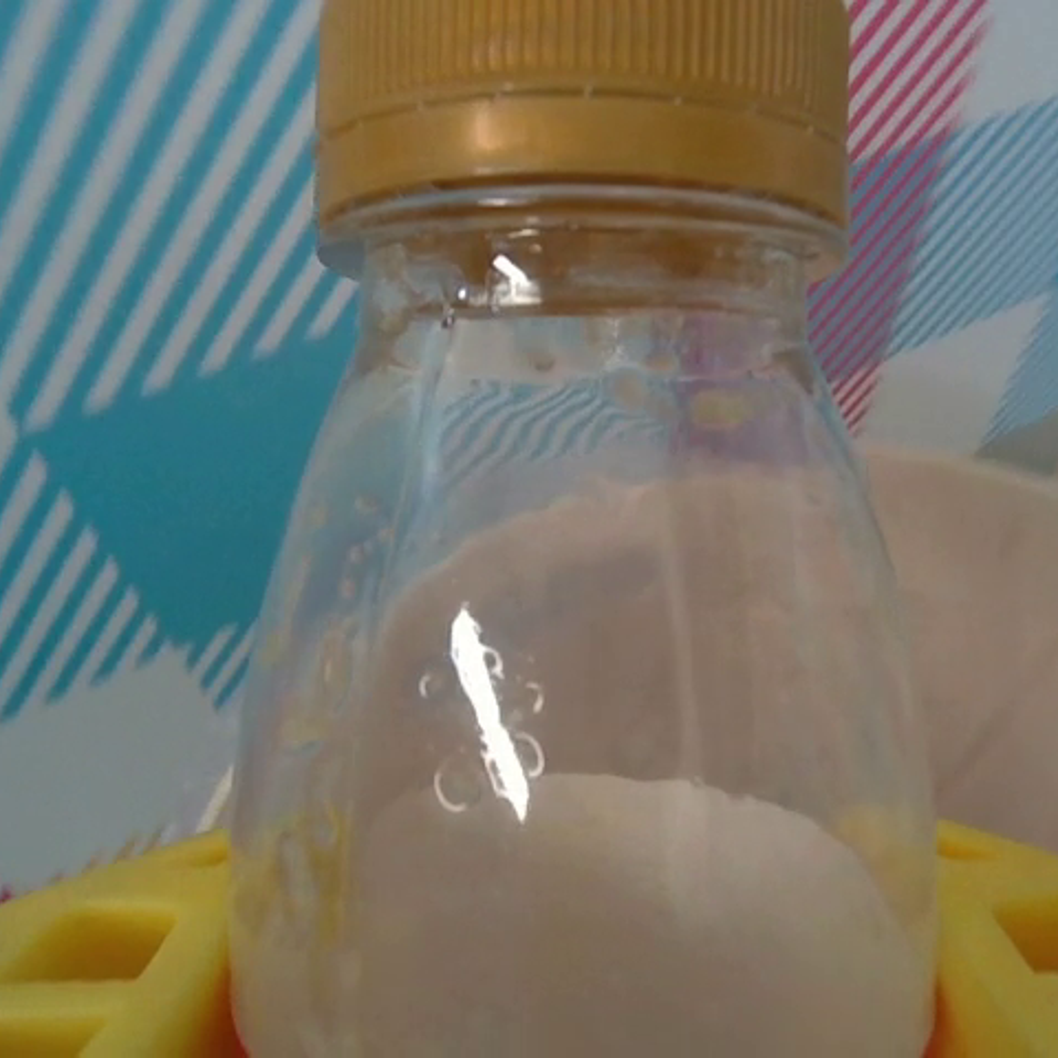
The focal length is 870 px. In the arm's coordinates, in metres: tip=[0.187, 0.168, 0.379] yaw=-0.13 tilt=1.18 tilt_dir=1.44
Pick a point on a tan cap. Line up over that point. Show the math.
Tan cap: pixel (580, 111)
Going straight down, the gripper lands at: (578, 859)
Error right in the image ≈ 0.000 m
Error up in the image ≈ 0.022 m
Image right, in the arm's axes = (cos(yaw), sin(yaw)) = (cos(-0.13), sin(-0.13)) = (0.992, -0.130)
Image up, in the arm's axes = (-sin(yaw), cos(yaw)) = (0.130, 0.992)
Move = error right * image right + error up * image up = 0.000 * (0.992, -0.130) + 0.022 * (0.130, 0.992) = (0.003, 0.022) m
New position = tip + move = (0.187, 0.168) + (0.003, 0.022) = (0.190, 0.190) m
Distance to move = sqrt(0.003^2 + 0.022^2) = 0.022 m
Lined up before the move (within 0.02 m)? 0.022 >= 0.02, so no
